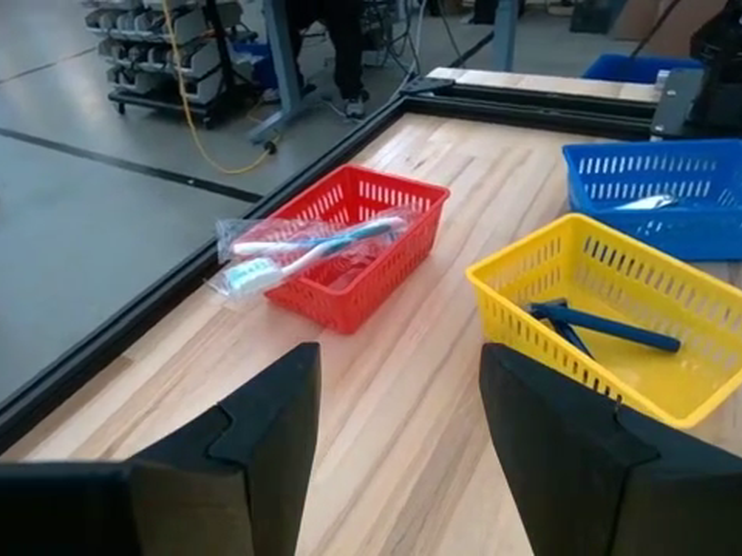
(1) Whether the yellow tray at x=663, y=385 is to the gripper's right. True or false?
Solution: True.
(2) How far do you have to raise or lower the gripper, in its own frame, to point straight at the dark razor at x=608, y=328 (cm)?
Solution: Move 8.4 cm down.
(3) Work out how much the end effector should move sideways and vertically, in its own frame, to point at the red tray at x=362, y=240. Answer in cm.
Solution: Shift 0.8 cm left and 4.7 cm down.
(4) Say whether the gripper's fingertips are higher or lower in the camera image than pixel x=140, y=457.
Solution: The gripper's fingertips are higher in the camera image.
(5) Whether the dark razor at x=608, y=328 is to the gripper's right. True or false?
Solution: True.
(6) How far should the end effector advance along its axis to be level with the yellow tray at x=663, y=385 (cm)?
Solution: The yellow tray at x=663, y=385: 17.5 cm.
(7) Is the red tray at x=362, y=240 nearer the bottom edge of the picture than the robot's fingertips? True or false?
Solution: False.
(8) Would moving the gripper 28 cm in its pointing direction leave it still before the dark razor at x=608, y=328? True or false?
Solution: False.
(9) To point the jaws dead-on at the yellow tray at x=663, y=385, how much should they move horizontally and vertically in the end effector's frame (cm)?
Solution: Shift 18.1 cm right and 11.1 cm down.
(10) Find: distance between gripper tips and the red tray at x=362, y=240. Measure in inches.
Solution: I estimate 11.3 in.
